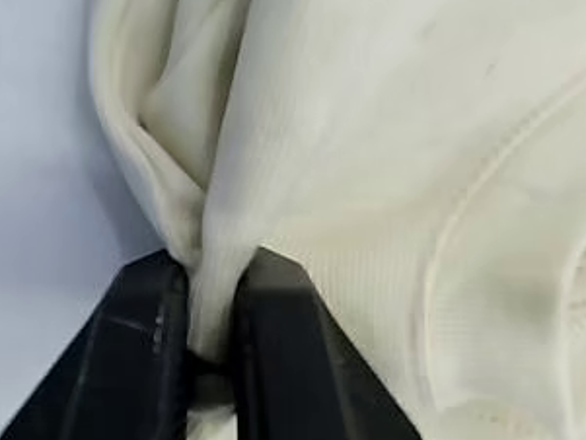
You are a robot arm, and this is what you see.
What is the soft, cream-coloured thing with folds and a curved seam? It is a piece of cream fabric, probably a garment.
How far does the camera sit from pixel <585, 28>? Answer in a sentence. The estimated depth of pixel <585, 28> from the camera is 10.3 cm.
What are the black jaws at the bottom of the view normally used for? Gripping and holding objects
what's the real distance the layered cloth near <493, 73> to pixel <67, 228>
Answer in a sentence. The segment joining the layered cloth near <493, 73> and pixel <67, 228> has a length of 7.1 cm.
Say the depth of pixel <273, 125>. Tell me briefly. Pixel <273, 125> has a depth from the camera of 8.4 cm.
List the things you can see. Cream fabric, black gripper jaws, pale surface
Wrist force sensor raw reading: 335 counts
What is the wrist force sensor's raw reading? 335 counts
Along the viewing direction, how far away is pixel <148, 189>? Answer in a sentence. The distance from the camera to pixel <148, 189> comes out to 8.3 cm.
